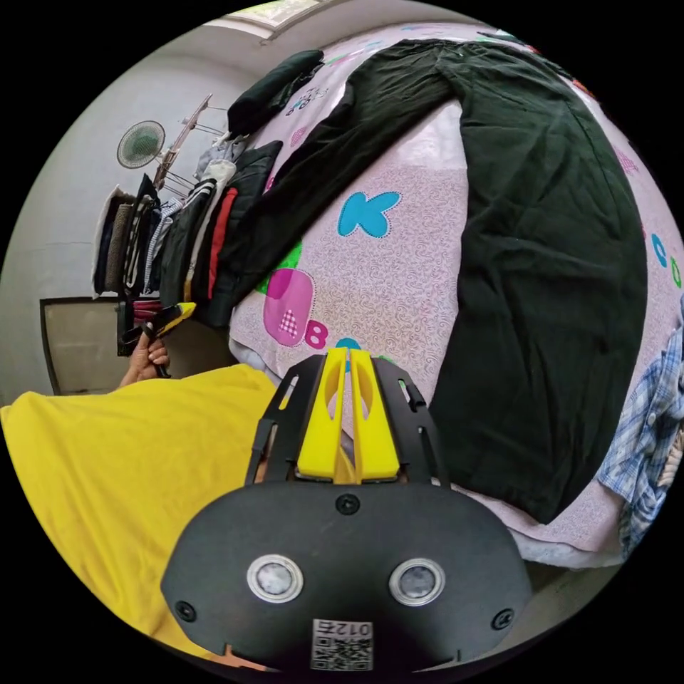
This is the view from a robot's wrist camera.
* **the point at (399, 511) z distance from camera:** 0.04 meters.
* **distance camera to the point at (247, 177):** 0.41 meters.
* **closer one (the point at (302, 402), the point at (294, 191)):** The point at (302, 402).
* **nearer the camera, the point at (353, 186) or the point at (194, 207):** The point at (353, 186).
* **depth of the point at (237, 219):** 0.42 meters.
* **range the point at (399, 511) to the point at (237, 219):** 0.61 meters.
